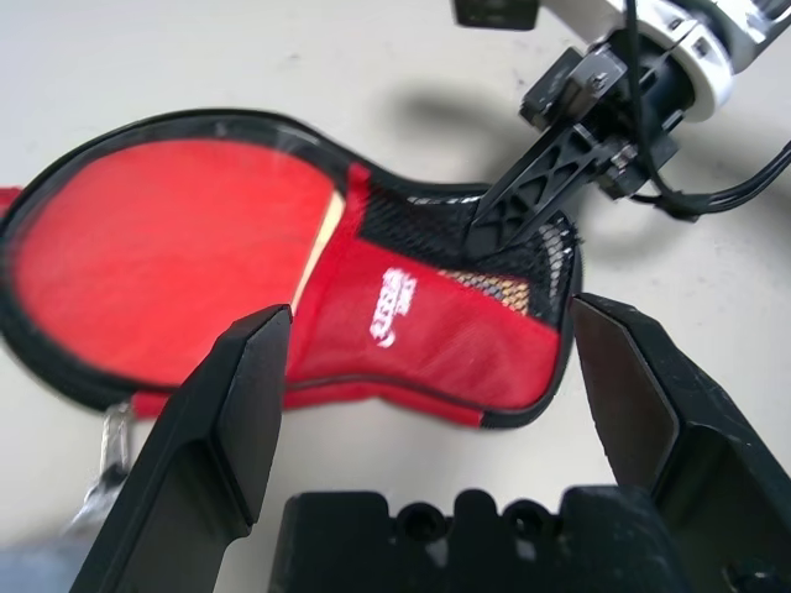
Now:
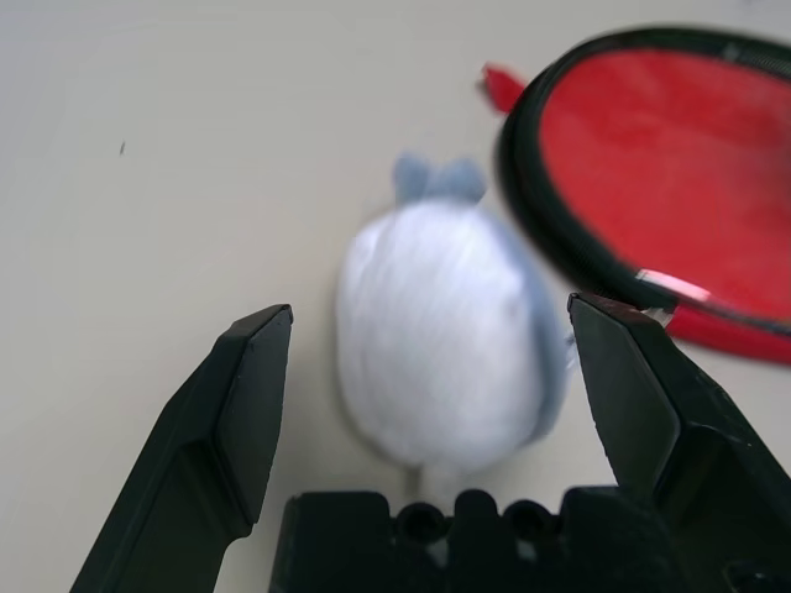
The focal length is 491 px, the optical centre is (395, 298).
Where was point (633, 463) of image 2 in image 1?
on the gripper
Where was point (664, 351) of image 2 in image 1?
on the gripper
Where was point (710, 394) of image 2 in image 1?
on the gripper
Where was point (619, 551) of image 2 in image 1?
on the gripper
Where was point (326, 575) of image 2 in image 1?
on the gripper
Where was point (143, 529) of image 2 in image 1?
on the gripper
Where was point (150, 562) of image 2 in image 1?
on the gripper
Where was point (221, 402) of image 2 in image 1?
on the gripper
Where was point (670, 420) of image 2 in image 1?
on the gripper
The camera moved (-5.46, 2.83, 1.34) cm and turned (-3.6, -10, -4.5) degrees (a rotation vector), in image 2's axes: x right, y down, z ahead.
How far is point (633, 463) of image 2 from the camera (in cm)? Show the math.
Same point in image 1: it moves with the camera, so can't triangulate
Depth by eye ≈ 9.1 cm
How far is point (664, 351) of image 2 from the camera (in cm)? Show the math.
Same point in image 1: it moves with the camera, so can't triangulate
Depth by eye ≈ 9.3 cm
